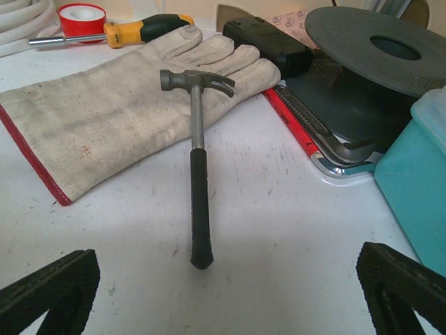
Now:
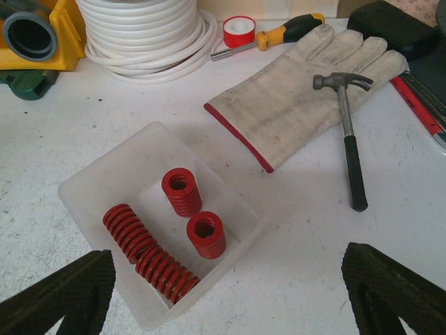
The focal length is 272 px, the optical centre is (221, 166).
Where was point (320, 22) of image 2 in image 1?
[188, 24]
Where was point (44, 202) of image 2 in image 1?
out of view
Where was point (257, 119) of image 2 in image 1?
[64, 122]
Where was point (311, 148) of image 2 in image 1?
[148, 169]
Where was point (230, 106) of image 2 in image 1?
[29, 103]
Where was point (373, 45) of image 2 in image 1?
[244, 53]
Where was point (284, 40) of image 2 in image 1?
[143, 39]
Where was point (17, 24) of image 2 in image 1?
out of view
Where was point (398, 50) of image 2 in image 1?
[271, 60]
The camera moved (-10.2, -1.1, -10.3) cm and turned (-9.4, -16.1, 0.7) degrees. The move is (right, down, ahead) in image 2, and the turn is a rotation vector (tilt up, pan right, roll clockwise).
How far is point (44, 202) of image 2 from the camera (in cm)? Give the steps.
Match in image 1: out of view, so can't triangulate
Depth ≈ 30.1 cm
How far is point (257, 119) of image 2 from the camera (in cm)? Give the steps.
Match in image 1: (64, 122)
Lens distortion: small
With the camera's turn undone = (64, 122) rotated by (9.4, 16.1, -0.7) degrees = (149, 83)
Parallax in x = 149 - 257 = -108 px
Pixels from centre = 149 - 221 = -72 px
Depth = (focal length × move right - pixels from centre × move ahead) / parallax = (272 × (-10.2) - (-72) × (-10.3)) / (-108) = (-2774.4 - 741.6) / (-108) = -3516 / (-108) = 32.6 cm
